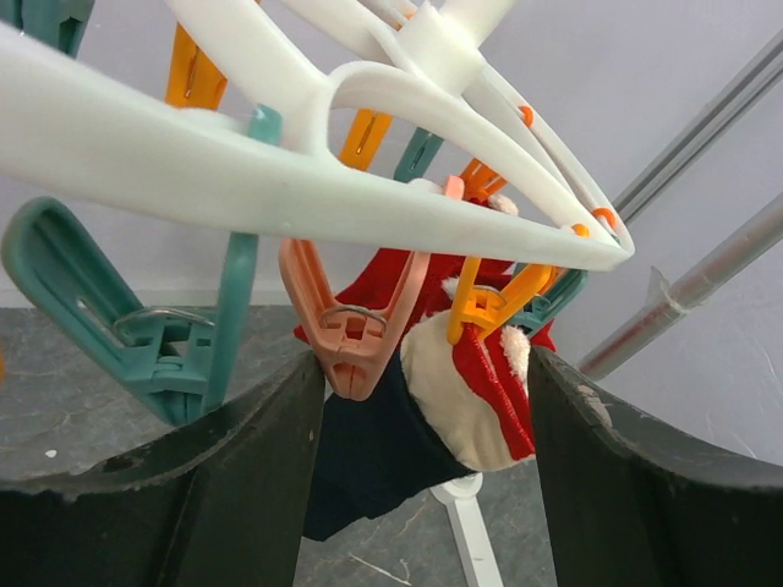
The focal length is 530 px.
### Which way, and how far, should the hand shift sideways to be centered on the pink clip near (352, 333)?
1.9 centimeters to the left

